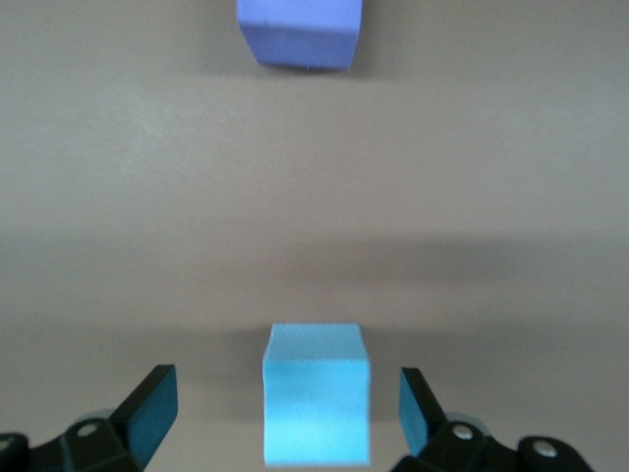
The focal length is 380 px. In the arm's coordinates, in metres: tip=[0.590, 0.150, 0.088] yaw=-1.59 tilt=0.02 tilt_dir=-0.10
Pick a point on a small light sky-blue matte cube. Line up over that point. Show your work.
Small light sky-blue matte cube: pixel (316, 405)
Where the gripper would land: (299, 312)
Error right in the picture ≈ 0.011 m
Error up in the picture ≈ -0.038 m
Picture right, in the arm's axes = (cos(yaw), sin(yaw)) = (cos(-1.59), sin(-1.59)) = (-0.019, -1.000)
Picture up, in the arm's axes = (-sin(yaw), cos(yaw)) = (1.000, -0.019)
Move = error right × picture right + error up × picture up = 0.011 × (-0.019, -1.000) + (-0.038) × (1.000, -0.019) = (-0.038, -0.010) m
Target = tip + move = (0.590, 0.150) + (-0.038, -0.010) = (0.552, 0.140) m
Distance to move = √((-0.038)² + (-0.010)²) = 0.039 m
Lined up before the move (within 0.02 m)? 0.039 ≥ 0.02, so no
